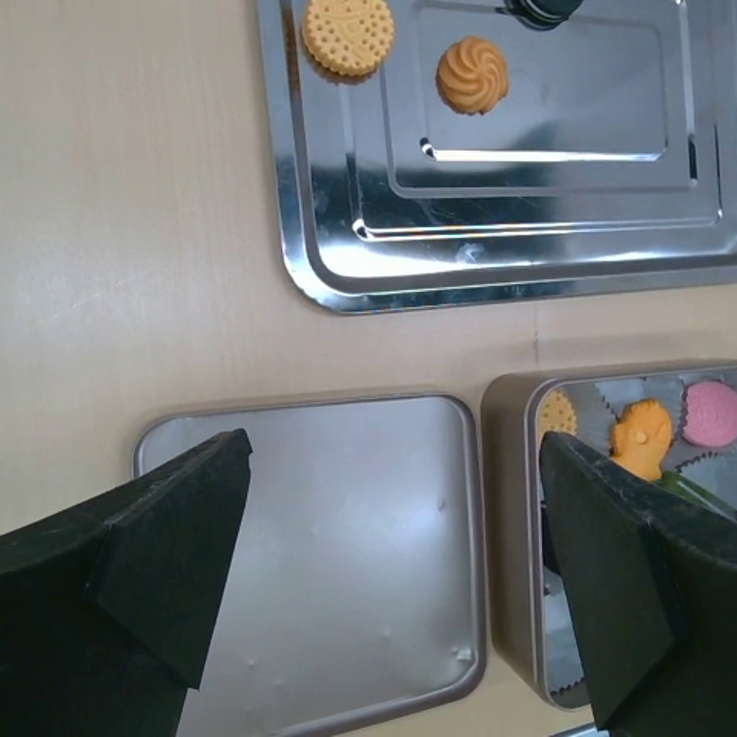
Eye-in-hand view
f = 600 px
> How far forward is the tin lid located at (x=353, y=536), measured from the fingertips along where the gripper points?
about 6.1 centimeters
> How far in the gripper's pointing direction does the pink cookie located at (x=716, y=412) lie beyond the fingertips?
about 14.5 centimeters
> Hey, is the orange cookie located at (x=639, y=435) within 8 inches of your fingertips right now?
no
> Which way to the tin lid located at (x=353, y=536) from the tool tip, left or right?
left
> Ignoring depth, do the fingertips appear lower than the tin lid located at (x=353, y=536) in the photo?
no
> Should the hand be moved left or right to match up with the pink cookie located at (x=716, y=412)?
right
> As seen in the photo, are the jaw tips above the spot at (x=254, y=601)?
yes
